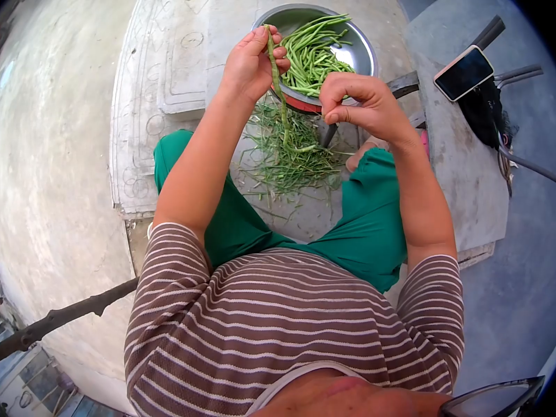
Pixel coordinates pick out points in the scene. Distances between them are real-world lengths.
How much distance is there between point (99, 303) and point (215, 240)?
0.694 m

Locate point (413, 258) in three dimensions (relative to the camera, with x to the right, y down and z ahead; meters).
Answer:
(0.241, 0.084, 0.315)

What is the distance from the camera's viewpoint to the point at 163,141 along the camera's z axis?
0.321 meters

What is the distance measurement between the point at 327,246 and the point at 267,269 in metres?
0.220

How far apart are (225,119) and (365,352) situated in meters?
0.332

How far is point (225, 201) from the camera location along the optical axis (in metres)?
0.427

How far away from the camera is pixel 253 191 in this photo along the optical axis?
0.851 meters

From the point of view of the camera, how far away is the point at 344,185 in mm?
631

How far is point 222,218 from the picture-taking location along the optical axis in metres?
0.419

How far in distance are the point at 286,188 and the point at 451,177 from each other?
0.614m

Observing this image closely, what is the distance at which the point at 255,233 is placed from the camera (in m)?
0.469

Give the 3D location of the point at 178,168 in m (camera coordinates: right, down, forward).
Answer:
(-0.142, -0.058, 0.280)

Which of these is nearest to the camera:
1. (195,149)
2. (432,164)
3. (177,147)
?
(195,149)

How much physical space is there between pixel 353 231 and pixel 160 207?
374mm

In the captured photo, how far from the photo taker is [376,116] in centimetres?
20.8

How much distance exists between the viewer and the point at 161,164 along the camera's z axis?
32.3cm

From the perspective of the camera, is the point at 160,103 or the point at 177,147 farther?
the point at 160,103

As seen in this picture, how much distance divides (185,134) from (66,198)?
222.3 centimetres

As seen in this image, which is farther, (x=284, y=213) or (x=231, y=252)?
(x=284, y=213)

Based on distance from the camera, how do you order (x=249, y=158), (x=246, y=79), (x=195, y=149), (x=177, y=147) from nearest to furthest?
(x=246, y=79)
(x=195, y=149)
(x=177, y=147)
(x=249, y=158)

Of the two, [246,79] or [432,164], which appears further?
[432,164]

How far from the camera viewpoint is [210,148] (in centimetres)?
26.8

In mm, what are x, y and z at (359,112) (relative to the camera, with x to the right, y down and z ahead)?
(92, -107, 212)
